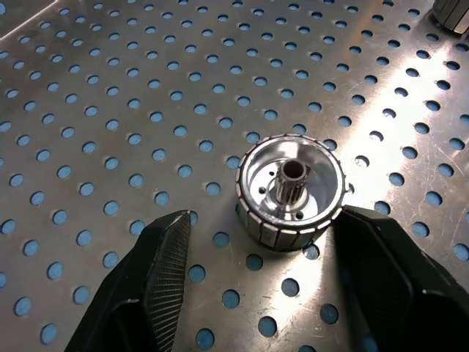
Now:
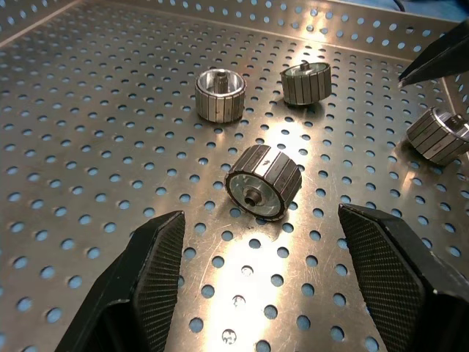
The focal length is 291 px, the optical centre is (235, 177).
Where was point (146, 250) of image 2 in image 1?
on the gripper
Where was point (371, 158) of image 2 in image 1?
out of view
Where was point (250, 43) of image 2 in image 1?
out of view
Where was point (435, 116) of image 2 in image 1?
out of view
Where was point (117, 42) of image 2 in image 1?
out of view
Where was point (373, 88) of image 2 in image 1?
out of view
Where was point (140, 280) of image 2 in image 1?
on the gripper
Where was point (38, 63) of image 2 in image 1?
out of view
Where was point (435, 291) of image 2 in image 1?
on the gripper
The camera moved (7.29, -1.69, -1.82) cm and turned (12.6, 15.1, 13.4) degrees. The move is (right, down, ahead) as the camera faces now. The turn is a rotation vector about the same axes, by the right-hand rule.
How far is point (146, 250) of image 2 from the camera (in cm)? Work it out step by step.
In image 1: it moves with the camera, so can't triangulate
Depth ~ 7.4 cm
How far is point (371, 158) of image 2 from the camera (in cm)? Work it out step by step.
In image 1: out of view, so can't triangulate
Depth ~ 20.8 cm
